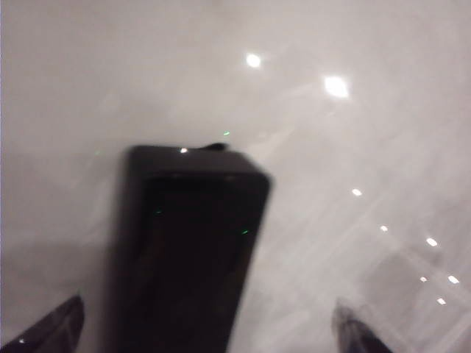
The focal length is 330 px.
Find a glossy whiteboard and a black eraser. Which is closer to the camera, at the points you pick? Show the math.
Glossy whiteboard: pixel (354, 162), depth ≈ 17.6 cm
Black eraser: pixel (188, 242), depth ≈ 11.8 cm
Depths: 11.8 < 17.6
Closer to the camera: black eraser
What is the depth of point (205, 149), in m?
0.135
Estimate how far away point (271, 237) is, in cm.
17.2
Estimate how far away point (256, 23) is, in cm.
12.6
